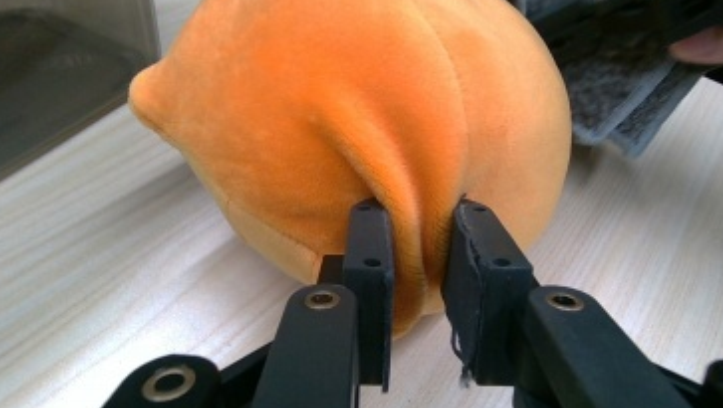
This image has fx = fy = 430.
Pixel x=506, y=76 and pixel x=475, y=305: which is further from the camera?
pixel x=506, y=76
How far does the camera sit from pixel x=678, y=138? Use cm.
26.7 cm
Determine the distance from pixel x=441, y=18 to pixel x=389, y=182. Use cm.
3.8 cm
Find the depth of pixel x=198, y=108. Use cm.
11.4 cm
